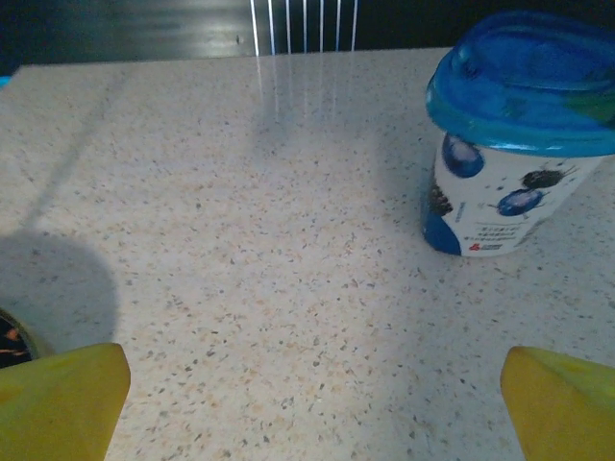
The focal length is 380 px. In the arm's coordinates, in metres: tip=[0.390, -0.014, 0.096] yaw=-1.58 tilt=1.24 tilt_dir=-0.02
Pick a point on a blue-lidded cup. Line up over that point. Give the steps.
Blue-lidded cup: pixel (519, 133)
Spot straight below the gripper: (309, 456)
Offset right in the picture ≈ 0.081 m
Offset up in the picture ≈ 0.089 m
Picture right, in the arm's axes = (cos(yaw), sin(yaw)) = (cos(-1.58), sin(-1.58)) = (-0.009, -1.000)
Picture up, in the arm's axes = (-sin(yaw), cos(yaw)) = (1.000, -0.009)
Move = offset right * picture right + offset up * picture up = 0.081 * (-0.009, -1.000) + 0.089 * (1.000, -0.009) = (0.088, -0.082) m
Goal = tip + move = (0.390, -0.014) + (0.088, -0.082) = (0.478, -0.096) m
Distance to move = sqrt(0.088^2 + (-0.082)^2) = 0.120 m
Lined up before moving (within 0.02 m)? 0.120 >= 0.02, so no
